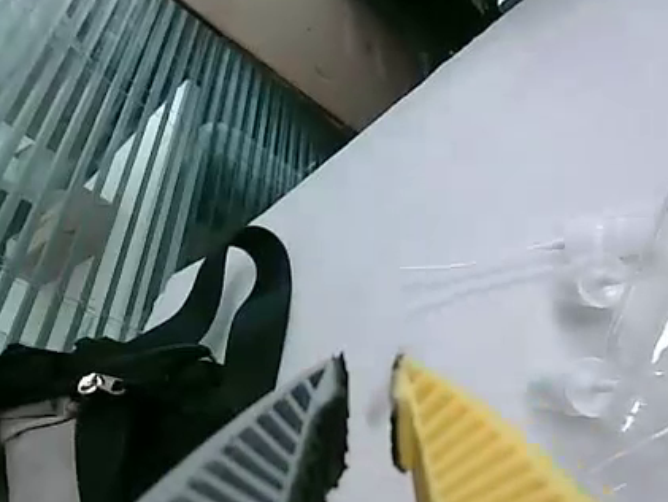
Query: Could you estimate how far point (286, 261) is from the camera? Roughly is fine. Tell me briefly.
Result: About 608mm.
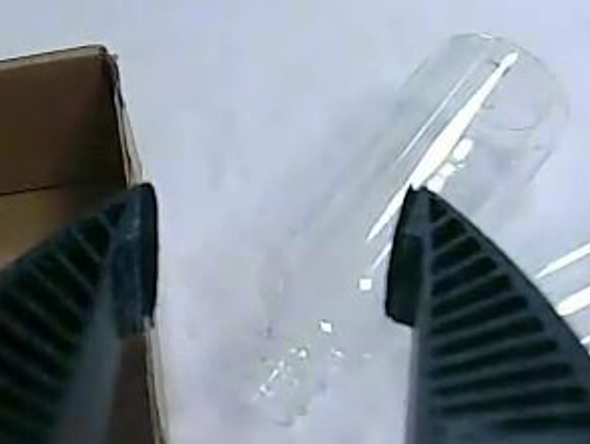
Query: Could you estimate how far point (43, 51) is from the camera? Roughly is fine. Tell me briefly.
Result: About 324mm.
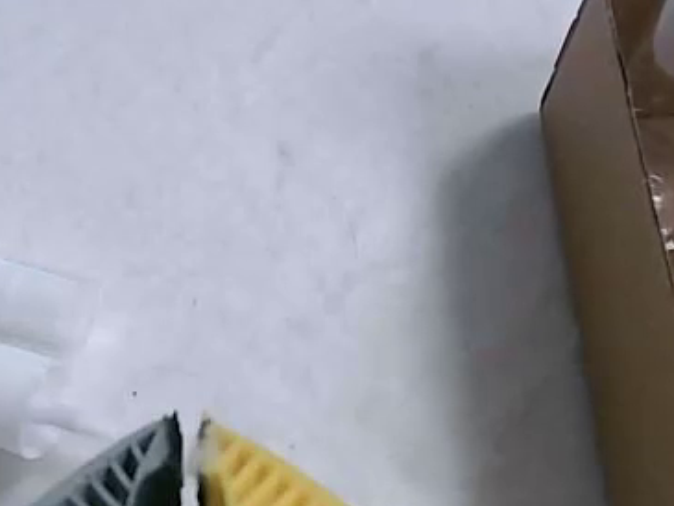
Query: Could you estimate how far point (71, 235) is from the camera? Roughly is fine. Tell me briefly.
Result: About 263mm.
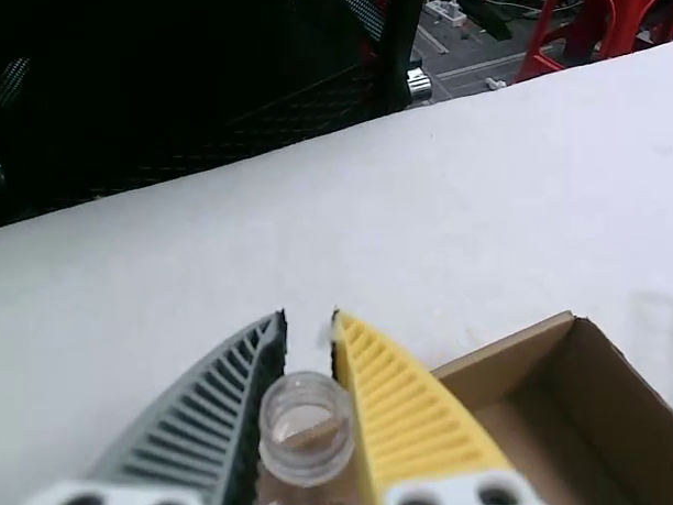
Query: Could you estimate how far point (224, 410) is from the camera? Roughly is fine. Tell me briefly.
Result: About 97mm.
